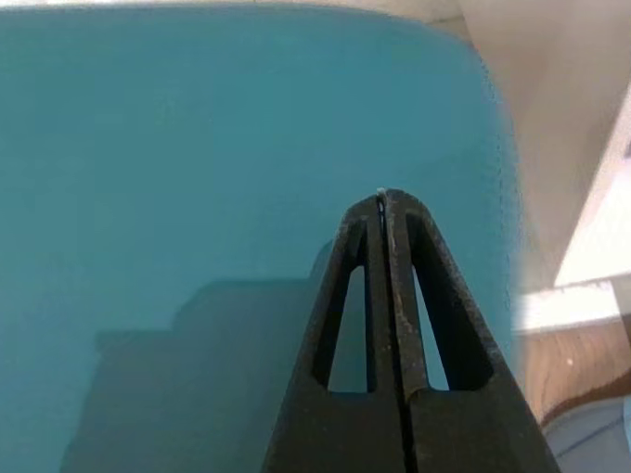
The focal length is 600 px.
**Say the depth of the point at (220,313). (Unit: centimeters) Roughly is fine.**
17 cm

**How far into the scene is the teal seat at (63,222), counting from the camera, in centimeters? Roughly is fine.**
19 cm

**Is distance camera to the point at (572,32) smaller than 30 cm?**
No

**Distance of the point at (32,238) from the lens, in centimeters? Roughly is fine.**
19 cm

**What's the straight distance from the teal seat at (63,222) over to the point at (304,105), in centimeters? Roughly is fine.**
9 cm

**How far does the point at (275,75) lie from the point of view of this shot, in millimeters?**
213 mm

